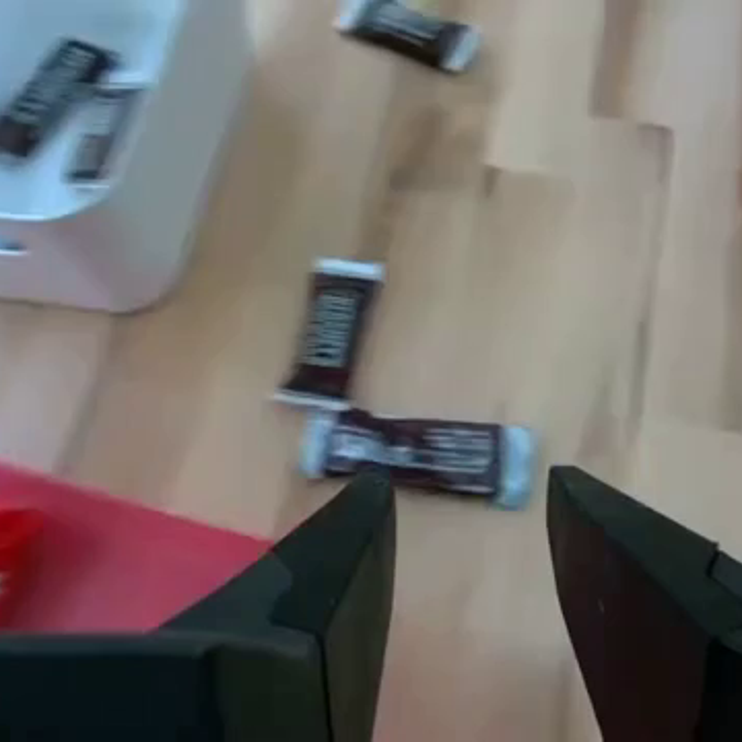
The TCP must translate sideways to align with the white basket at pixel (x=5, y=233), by 0.154 m left.
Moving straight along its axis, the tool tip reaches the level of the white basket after 0.139 m.
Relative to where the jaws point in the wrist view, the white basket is 0.023 m up.
